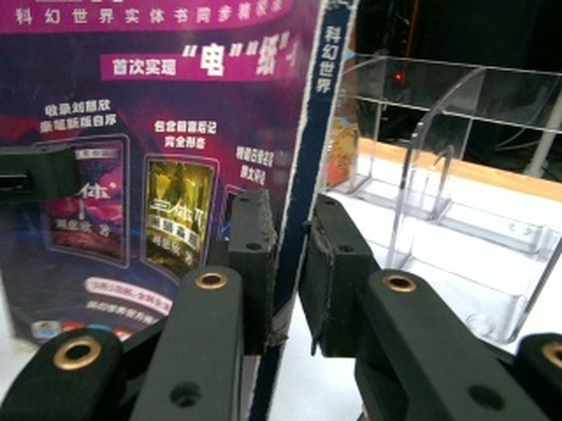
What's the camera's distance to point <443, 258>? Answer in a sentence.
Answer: The scene depth at point <443, 258> is 30.4 cm.
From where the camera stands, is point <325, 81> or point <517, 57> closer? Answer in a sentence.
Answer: Depth-wise, of point <325, 81> and point <517, 57>, the nearer is point <325, 81>.
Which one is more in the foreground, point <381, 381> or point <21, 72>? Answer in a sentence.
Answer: Checking point <381, 381> against point <21, 72>, the one with less depth is point <381, 381>.
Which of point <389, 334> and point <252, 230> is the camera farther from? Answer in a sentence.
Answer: Comparing how far point <389, 334> and point <252, 230> are from the camera, the farther is point <252, 230>.
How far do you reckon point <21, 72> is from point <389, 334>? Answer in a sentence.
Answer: The actual distance between point <21, 72> and point <389, 334> is close to 16.1 cm.
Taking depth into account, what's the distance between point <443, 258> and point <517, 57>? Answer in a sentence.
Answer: The segment joining point <443, 258> and point <517, 57> has a length of 138.0 cm.
